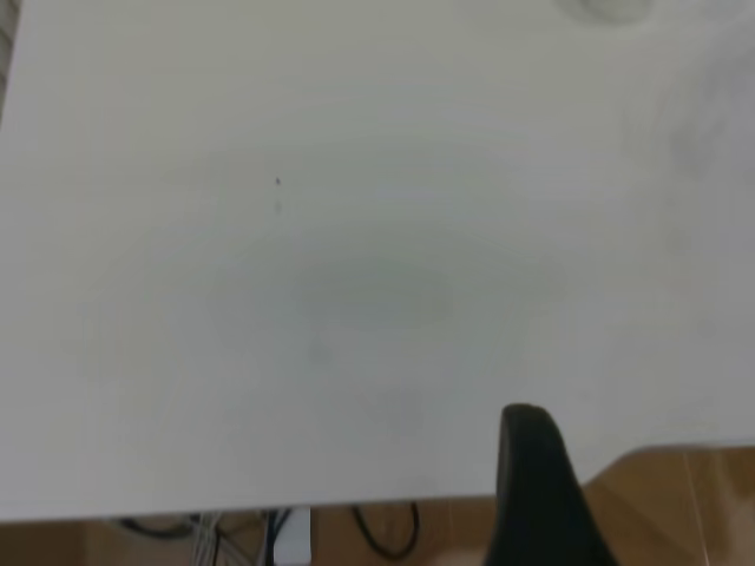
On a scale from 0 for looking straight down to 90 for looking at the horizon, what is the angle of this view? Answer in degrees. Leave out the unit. 22
